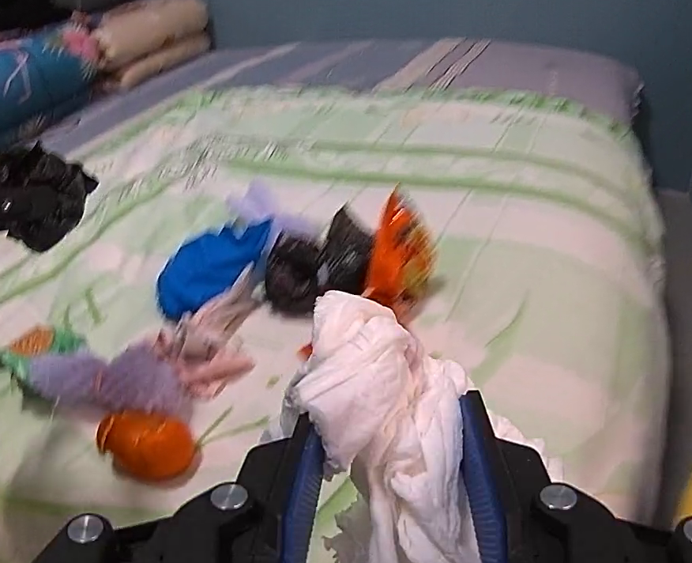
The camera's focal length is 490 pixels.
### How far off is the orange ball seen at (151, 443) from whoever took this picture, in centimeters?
Close to 26.5 centimeters.

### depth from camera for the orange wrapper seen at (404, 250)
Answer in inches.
Close to 13.9 inches.

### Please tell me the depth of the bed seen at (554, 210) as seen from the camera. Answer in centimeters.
That's 44.0 centimeters.

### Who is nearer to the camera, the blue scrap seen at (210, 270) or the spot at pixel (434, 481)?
It's the spot at pixel (434, 481).

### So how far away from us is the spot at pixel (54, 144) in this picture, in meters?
1.186 meters or so.

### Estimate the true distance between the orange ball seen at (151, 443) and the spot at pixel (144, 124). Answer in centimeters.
Looks like 87.2 centimeters.

